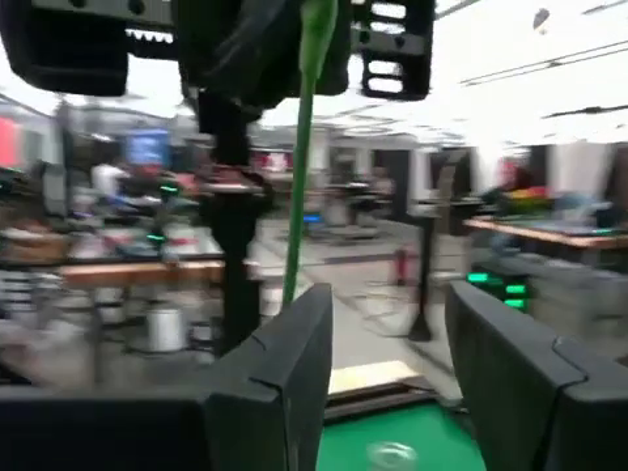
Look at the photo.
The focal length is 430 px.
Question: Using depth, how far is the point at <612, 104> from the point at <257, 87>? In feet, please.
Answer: 15.0 ft

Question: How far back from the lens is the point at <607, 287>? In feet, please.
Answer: 10.4 ft

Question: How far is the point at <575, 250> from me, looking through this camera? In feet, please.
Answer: 10.4 ft

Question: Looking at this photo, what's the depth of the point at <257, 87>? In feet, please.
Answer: 0.5 ft

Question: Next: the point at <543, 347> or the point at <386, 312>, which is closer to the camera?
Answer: the point at <543, 347>

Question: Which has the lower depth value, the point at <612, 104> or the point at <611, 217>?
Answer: the point at <611, 217>

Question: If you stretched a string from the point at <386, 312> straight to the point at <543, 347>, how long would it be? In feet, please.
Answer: 12.7 ft

